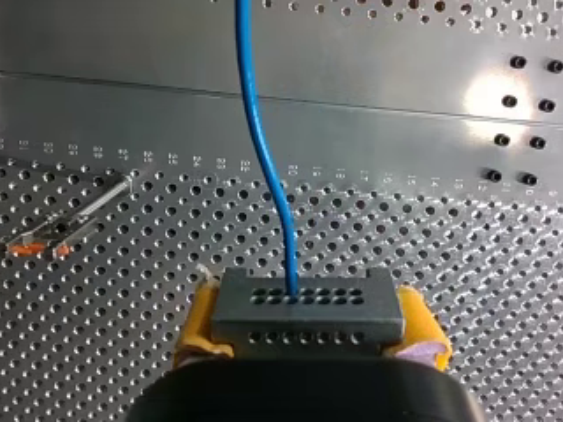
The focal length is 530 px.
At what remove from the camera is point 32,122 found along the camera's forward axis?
1.430ft

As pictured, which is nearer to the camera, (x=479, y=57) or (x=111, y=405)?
(x=479, y=57)

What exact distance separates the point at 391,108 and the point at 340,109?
41mm

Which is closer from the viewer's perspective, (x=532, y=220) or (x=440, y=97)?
(x=440, y=97)

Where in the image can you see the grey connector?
(308, 308)

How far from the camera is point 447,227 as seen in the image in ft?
1.484

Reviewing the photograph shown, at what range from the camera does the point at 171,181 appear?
1.466 ft

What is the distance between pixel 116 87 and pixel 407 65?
0.751 feet

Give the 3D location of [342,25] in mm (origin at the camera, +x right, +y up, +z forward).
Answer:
(47, 142, 409)

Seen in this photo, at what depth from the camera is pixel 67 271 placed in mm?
471

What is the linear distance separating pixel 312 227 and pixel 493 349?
20.7cm

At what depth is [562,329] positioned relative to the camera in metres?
0.478

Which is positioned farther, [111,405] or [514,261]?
[111,405]

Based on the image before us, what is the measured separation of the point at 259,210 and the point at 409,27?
18.7 cm

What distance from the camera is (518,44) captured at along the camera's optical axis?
409 mm

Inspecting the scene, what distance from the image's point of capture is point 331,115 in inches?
16.84

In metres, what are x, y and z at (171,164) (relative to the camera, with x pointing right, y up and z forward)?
(-0.091, 0.038, 0.443)

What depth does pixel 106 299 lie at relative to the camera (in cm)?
47.8
